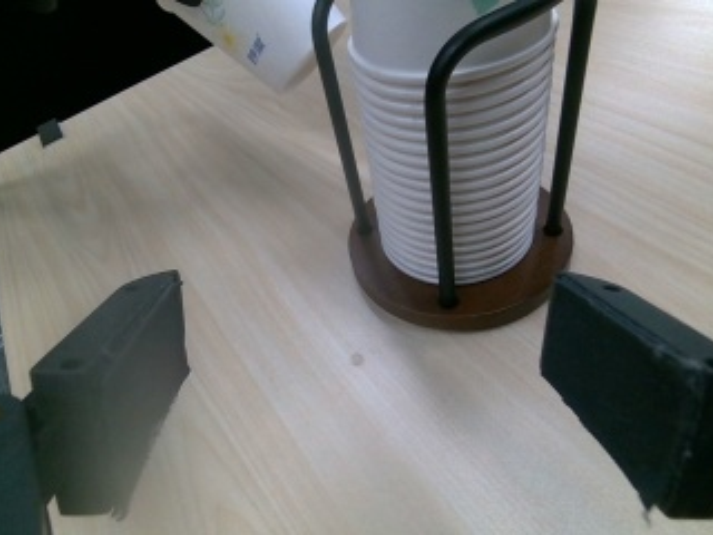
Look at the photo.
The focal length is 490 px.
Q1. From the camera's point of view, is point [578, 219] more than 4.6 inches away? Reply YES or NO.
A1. YES.

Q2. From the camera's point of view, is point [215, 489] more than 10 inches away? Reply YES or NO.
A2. NO.

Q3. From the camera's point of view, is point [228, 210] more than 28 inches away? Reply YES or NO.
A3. NO.

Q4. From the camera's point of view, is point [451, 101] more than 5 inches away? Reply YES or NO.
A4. YES.

